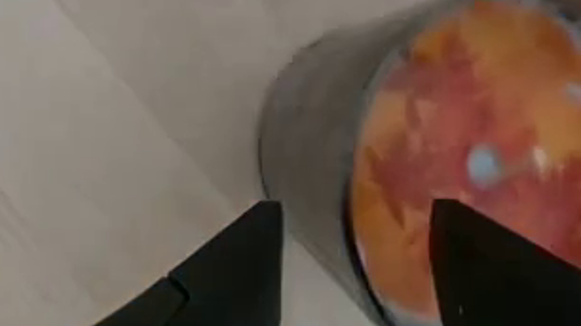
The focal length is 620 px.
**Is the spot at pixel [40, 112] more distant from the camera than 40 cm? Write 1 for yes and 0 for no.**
0

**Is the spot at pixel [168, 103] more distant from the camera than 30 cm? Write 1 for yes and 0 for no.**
0

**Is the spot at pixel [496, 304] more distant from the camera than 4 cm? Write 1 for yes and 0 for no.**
1

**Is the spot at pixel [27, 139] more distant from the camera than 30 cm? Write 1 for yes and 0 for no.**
0

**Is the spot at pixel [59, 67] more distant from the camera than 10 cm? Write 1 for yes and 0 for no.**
1

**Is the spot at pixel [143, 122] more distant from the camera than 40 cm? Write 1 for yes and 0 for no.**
0

